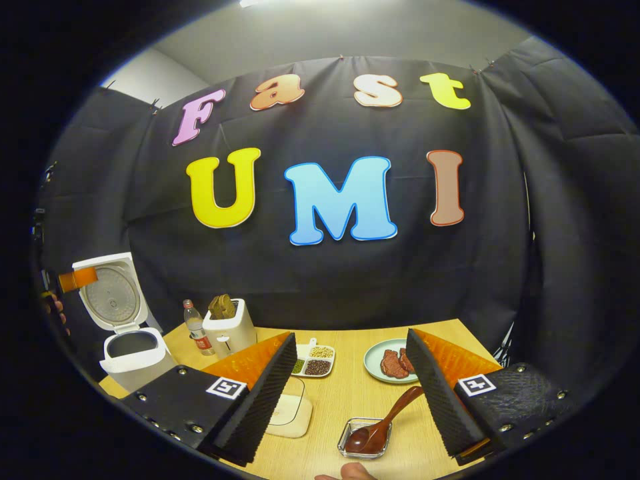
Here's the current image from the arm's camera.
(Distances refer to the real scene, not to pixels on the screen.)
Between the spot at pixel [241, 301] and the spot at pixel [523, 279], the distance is 106.3 centimetres.
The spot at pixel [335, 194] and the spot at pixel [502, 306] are 82.1 centimetres apart.
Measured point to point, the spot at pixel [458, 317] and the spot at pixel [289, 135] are 101.5 centimetres apart.
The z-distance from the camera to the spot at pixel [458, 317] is 65.3 centimetres.
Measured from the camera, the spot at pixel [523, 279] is 53.7 centimetres away.
